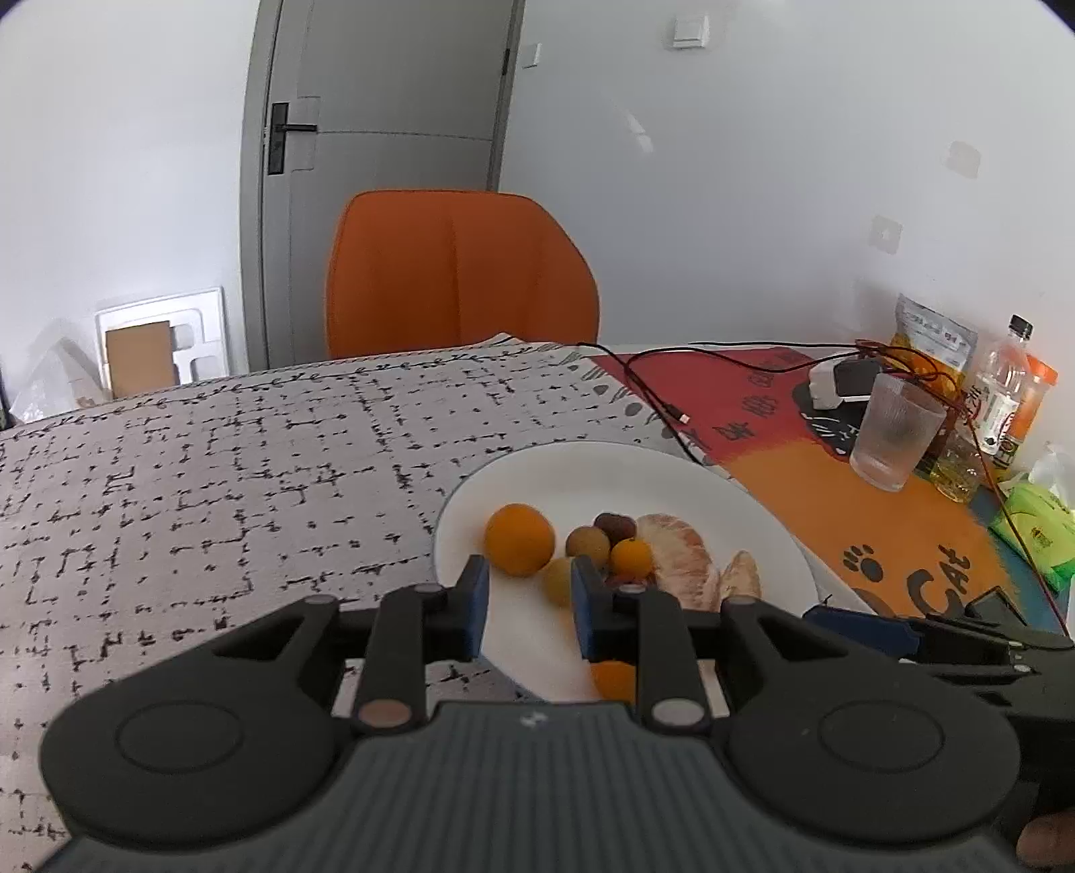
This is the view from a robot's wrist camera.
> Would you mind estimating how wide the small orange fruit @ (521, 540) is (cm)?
Roughly 3.6 cm.
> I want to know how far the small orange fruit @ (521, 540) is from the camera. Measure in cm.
Roughly 25.0 cm.
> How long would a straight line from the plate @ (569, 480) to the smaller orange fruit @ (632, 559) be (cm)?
Roughly 7.3 cm.
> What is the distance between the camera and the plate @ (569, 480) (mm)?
Roughly 312 mm.
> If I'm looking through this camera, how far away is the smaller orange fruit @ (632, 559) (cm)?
Roughly 25.8 cm.
